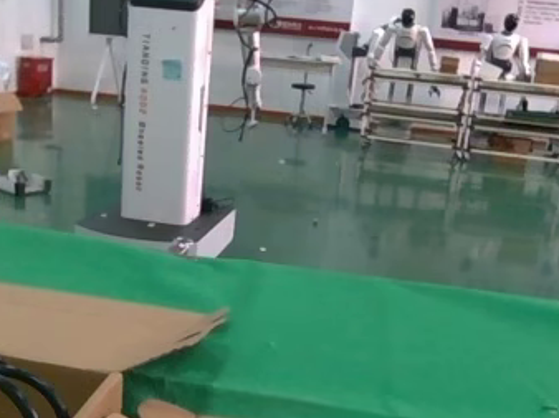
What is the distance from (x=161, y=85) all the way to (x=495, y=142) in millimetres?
4353

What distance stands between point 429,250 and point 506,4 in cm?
379.2

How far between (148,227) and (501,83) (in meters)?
4.331

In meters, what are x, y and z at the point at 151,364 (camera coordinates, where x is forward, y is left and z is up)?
(0.525, 0.105, -0.128)

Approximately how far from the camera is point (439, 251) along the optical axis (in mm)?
3535

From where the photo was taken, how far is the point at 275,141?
19.850 feet

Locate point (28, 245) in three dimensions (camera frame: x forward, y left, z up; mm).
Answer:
(802, 313, -46)

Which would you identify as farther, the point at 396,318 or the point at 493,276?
the point at 493,276

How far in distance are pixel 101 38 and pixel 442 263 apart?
4.957 m

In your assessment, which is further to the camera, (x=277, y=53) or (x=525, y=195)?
(x=277, y=53)

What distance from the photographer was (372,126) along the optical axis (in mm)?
6438

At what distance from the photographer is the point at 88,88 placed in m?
7.144

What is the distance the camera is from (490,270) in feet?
10.958

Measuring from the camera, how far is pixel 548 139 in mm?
6015

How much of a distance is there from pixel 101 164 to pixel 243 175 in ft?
3.466

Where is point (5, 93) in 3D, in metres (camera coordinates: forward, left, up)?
(5.488, 2.320, 0.979)

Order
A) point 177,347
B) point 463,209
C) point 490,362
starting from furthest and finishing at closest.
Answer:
point 463,209 → point 490,362 → point 177,347

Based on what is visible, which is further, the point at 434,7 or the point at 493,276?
the point at 434,7

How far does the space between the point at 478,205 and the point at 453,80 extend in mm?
1980

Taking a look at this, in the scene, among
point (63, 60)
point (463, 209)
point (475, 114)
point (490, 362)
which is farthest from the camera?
point (63, 60)

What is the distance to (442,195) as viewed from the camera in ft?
15.563

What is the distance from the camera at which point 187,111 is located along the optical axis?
2597 mm

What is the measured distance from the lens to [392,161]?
18.750 feet
